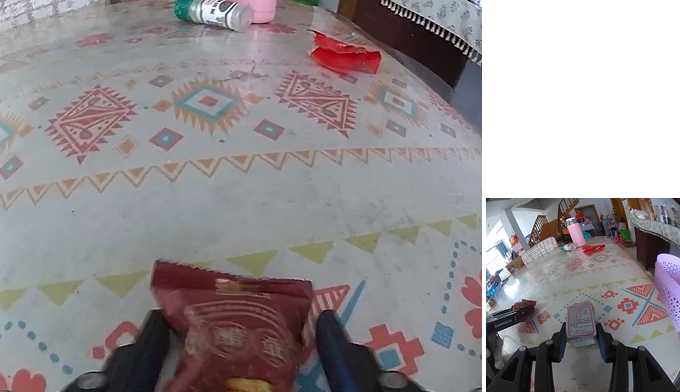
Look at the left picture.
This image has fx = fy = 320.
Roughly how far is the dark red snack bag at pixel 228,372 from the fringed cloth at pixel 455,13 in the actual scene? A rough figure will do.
133 centimetres
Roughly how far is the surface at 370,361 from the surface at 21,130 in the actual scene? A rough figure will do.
28 centimetres
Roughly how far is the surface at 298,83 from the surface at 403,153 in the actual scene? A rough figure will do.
12 centimetres
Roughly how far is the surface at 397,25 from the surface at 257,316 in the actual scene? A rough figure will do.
152 centimetres
